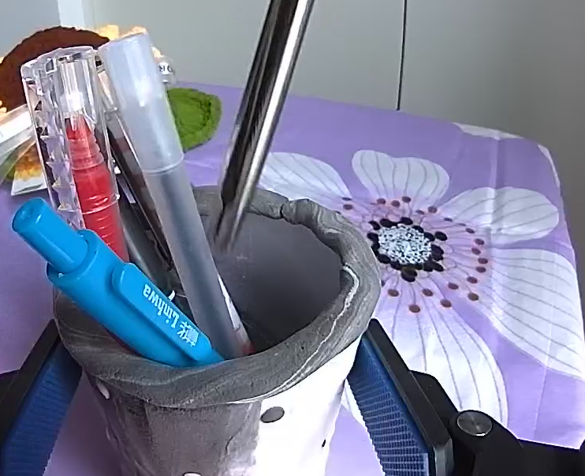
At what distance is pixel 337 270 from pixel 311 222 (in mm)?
16

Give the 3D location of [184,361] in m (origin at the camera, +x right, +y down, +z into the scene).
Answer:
(-0.019, 0.023, 0.085)

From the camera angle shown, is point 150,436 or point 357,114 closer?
point 150,436

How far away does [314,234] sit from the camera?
0.121 meters

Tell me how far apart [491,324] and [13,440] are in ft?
0.704

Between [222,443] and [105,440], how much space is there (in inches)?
4.01

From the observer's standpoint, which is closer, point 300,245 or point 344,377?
point 344,377

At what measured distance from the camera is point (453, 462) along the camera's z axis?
7.6 cm

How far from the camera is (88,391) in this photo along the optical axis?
183 millimetres

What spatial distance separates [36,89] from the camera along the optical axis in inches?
3.17

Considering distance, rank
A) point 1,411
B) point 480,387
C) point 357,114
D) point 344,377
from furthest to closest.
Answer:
point 357,114, point 480,387, point 344,377, point 1,411

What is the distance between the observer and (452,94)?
612mm

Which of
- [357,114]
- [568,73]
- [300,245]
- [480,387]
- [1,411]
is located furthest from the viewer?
[568,73]

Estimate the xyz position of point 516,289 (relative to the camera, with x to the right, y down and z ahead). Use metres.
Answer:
(0.123, 0.029, 0.246)

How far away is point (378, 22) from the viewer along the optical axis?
1.946 ft

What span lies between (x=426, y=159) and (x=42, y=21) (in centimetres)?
68.0

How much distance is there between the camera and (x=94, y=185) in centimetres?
8.5

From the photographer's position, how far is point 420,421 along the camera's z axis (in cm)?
8.2

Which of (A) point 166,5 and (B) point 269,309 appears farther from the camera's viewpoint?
(A) point 166,5

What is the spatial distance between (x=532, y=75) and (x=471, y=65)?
8.5cm

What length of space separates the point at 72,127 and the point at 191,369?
0.049 metres

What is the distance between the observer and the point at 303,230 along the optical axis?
124 millimetres

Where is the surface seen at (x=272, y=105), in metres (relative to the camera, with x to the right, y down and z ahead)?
(-0.004, -0.026, 0.095)
